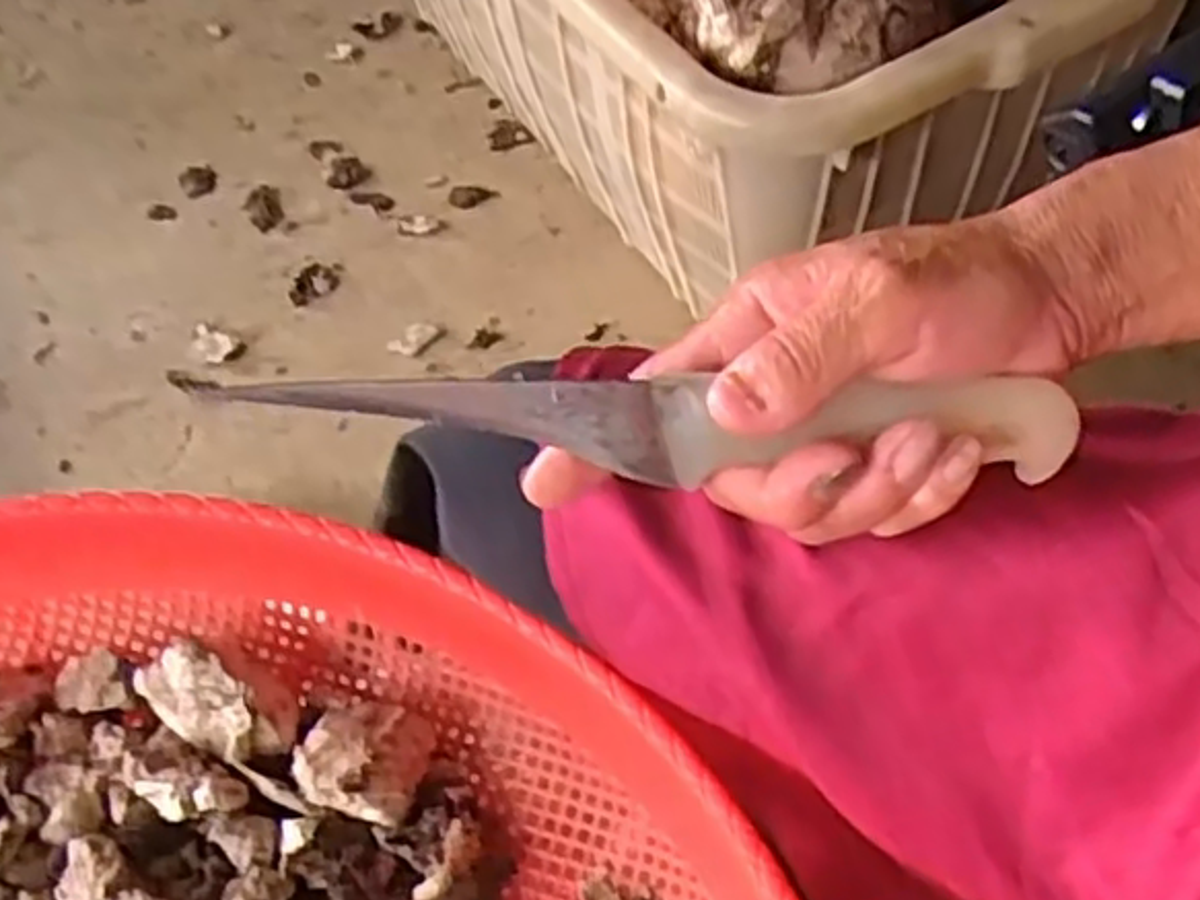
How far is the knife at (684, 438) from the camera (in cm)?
30.5
